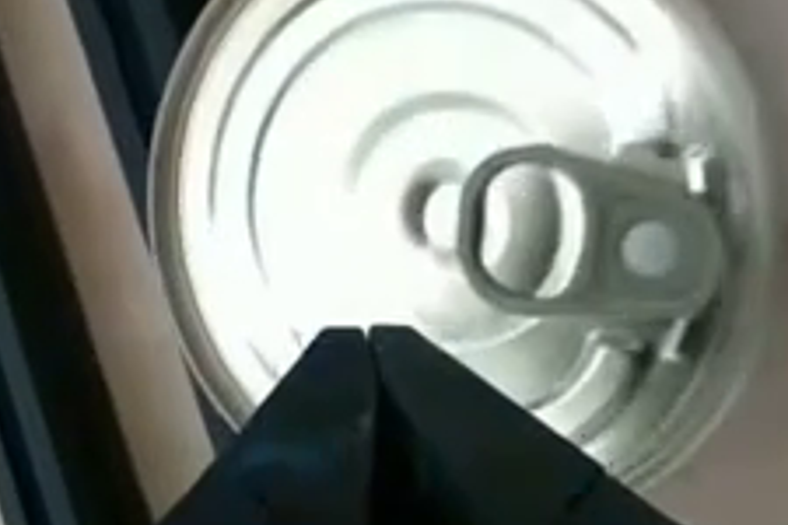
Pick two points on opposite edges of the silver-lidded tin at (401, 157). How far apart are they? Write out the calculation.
Actual size ≈ 8.3 cm
Edges: (158, 119), (770, 215)
Size in the image = √((770 − 158)² + (215 − 119)²) = 619 px
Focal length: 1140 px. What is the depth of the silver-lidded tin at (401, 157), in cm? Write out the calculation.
Distance = focal length × actual size / size in the image = 1140 × 8.3 / 619 = 15.3 cm
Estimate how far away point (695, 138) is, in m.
0.135
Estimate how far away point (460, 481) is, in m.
0.073
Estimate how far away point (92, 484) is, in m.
0.225
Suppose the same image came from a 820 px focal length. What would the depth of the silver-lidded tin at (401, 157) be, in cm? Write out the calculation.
Distance = focal length × actual size / size in the image = 820 × 8.3 / 619 = 11.0 cm
